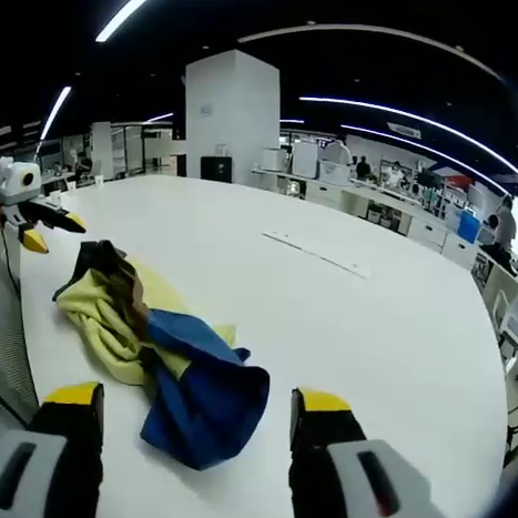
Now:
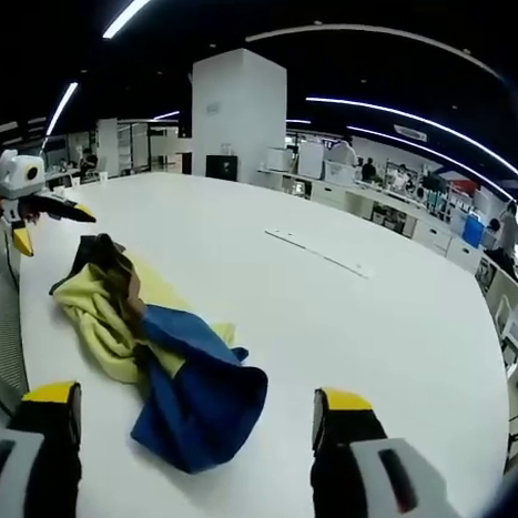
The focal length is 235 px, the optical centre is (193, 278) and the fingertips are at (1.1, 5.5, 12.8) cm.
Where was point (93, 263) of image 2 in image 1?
[95, 269]
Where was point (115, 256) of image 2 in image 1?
[117, 262]
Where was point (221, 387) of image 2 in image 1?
[225, 387]
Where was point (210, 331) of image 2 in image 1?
[212, 332]
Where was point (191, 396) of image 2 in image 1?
[197, 396]
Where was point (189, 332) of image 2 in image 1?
[192, 334]
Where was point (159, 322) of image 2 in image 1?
[163, 325]
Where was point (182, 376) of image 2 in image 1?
[188, 377]
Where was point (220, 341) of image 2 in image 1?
[222, 342]
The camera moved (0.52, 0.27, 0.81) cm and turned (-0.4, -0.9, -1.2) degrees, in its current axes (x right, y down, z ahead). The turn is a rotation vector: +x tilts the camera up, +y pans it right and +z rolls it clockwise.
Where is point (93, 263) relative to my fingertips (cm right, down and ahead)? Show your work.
Same point in image 1: (95, 269)
Lens distortion: small
Without the rotation = (95, 269) rotated by (0.4, 0.9, 1.2) degrees = (99, 265)
Parallax in x = 99 - 93 = 6 px, too small to triangulate
Depth by eye ≈ 30.4 cm
Right of the camera ≈ -13.9 cm
Down from the camera ≈ -2.1 cm
Offset = (right, down, depth) - fingertips = (-13.9, -2.1, 30.4) - (1.1, 5.5, 12.8) = (-15.0, -7.6, 17.6) cm
Between the fingers? no
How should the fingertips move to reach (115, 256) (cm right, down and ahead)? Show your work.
Same point in image 1: (117, 262)
Lens distortion: small
Without the rotation = (117, 262) rotated by (0.4, 0.9, 1.2) degrees = (121, 259)
Parallax in x = 121 - 115 = 6 px, too small to triangulate
Depth by eye ≈ 27.5 cm
Right of the camera ≈ -9.5 cm
Down from the camera ≈ -2.7 cm
Offset = (right, down, depth) - fingertips = (-9.5, -2.7, 27.5) - (1.1, 5.5, 12.8) = (-10.6, -8.2, 14.7) cm
Between the fingers? no
